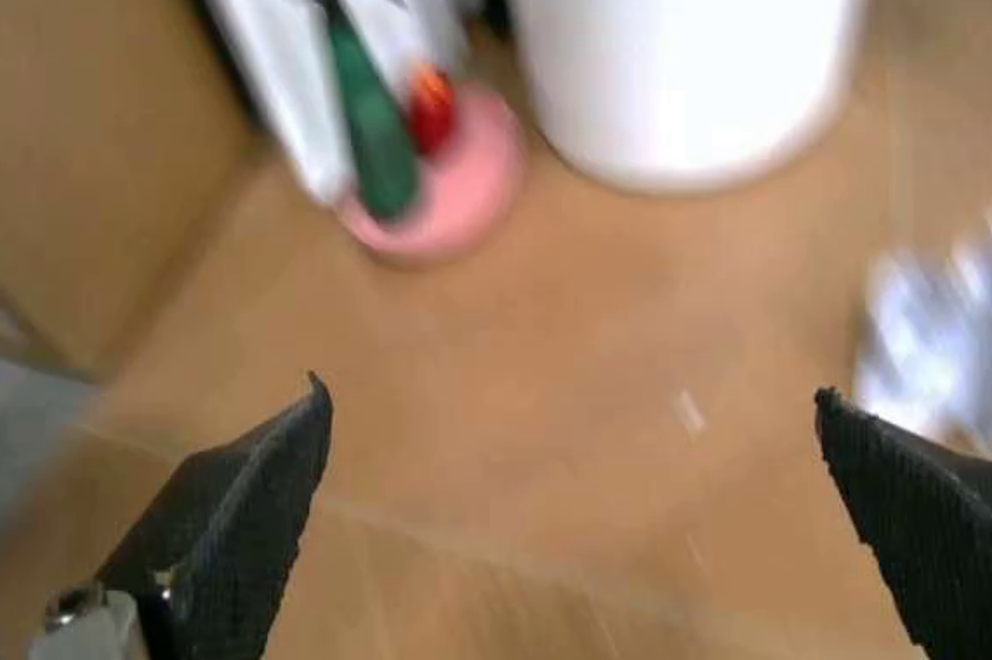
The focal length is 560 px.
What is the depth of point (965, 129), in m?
0.495
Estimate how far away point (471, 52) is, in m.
0.772
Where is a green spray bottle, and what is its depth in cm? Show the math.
Position in the image: (388, 179)
Opposite edges: (341, 103), (392, 92)
Size in pixels = √((392 − 341)² + (103 − 92)²) = 52 px
Real size ≈ 5.4 cm
Depth = focal length × real size ÷ size in pixels = 560 × 5.4 ÷ 52 = 58.2 cm
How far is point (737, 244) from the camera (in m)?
0.500
